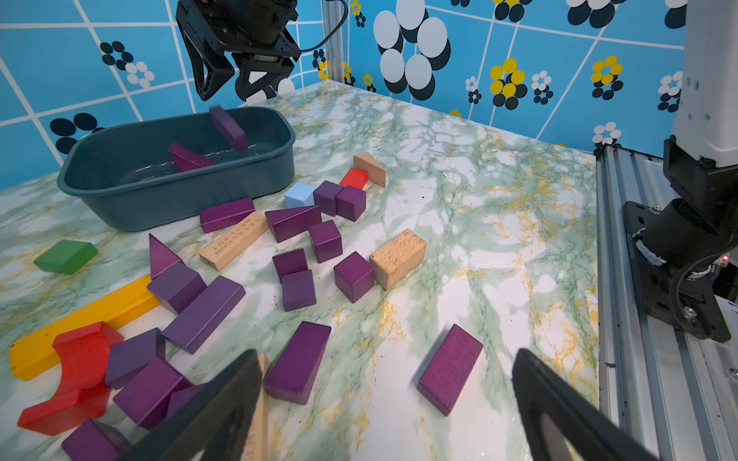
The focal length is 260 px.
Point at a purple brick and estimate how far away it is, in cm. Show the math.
Location: (290, 378)
Edge pixels: (280, 355), (318, 367)
Apparent span = sqrt((318 - 280)**2 + (367 - 355)**2) = 40 px
Physical span ~ 3.2 cm
Distance = focal length * physical span / apparent span = 260 * 3.2 / 40 = 20.8 cm
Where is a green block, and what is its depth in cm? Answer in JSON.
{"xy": [80, 250], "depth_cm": 26.8}
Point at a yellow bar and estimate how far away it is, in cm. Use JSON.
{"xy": [132, 300], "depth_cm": 23.2}
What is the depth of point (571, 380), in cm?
21.9
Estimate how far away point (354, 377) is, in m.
0.213
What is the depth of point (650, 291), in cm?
28.0
